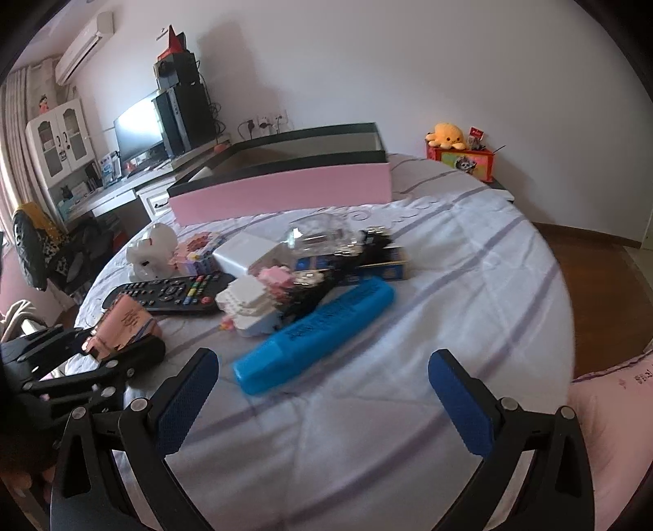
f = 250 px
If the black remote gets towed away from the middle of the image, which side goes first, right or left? Left.
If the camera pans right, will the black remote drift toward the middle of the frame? No.
